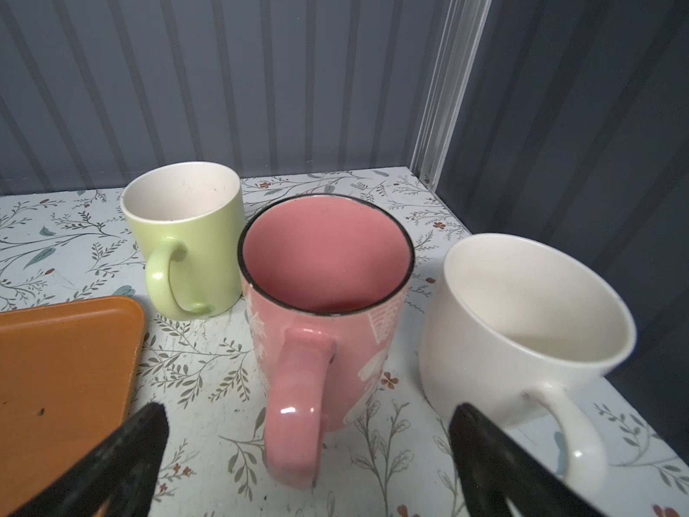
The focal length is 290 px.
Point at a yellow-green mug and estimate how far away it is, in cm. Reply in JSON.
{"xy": [183, 209], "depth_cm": 24.9}
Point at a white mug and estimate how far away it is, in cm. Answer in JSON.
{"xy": [530, 328], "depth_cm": 18.6}
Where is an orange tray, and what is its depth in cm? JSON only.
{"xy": [21, 380], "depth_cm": 20.5}
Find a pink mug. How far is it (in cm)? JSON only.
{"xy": [326, 251], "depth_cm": 19.8}
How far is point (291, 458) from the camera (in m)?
0.095
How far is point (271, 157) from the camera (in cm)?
45.3
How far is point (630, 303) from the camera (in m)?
0.238
